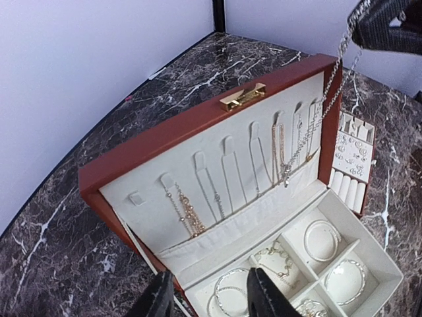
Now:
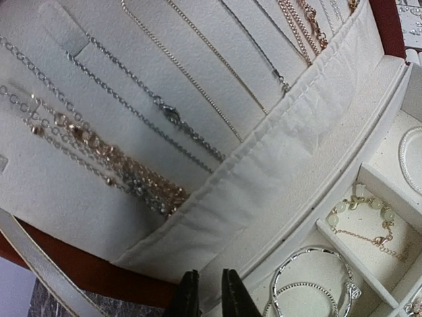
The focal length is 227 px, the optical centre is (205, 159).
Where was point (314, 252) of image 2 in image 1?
[244, 272]
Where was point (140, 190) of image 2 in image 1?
[189, 224]
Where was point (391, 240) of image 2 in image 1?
[288, 276]
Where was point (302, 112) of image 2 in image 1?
[261, 206]
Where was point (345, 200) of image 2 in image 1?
[267, 248]
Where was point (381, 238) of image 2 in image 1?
[282, 273]
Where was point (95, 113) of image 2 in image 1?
[192, 194]
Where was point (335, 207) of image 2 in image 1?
[261, 250]
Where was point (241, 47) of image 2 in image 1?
[249, 179]
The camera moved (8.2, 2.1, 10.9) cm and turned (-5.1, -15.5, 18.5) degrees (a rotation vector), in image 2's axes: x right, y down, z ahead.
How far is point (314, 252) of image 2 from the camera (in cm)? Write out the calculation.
In image 1: (244, 272)
Lens distortion: too large to triangulate
Depth by eye ≈ 14.9 cm
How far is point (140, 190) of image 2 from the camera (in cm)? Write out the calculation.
In image 1: (189, 224)
Lens distortion: small
With the camera's turn undone = (189, 224) rotated by (5.1, 15.5, -18.5) degrees = (268, 196)
Disparity in x = 268 - 140 = 128 px
Pixels from centre = 268 - 205 = 63 px
Depth = (focal length · move right - pixels from centre · move ahead) / disparity = (227 · 8.2 - 63 · 10.9) / 128 = (1861.4 - 686.7) / 128 = 1174.7 / 128 = 9.2 cm
